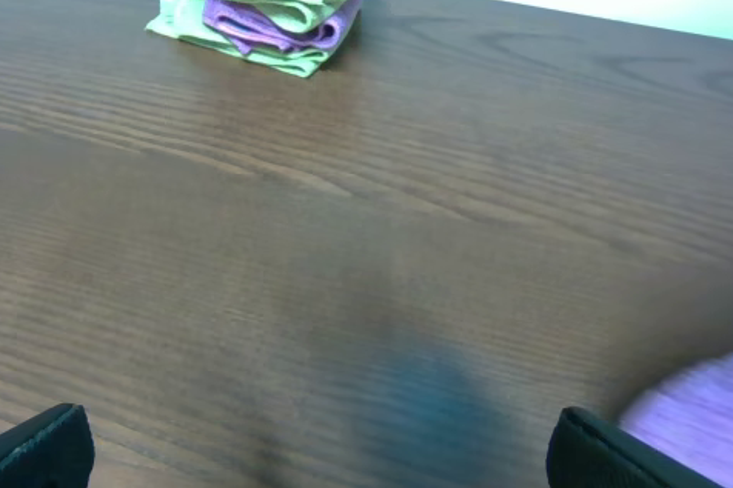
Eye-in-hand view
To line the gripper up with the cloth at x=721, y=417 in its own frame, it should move 193 millimetres right and 101 millimetres down.
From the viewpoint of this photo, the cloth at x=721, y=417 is 235 millimetres away.
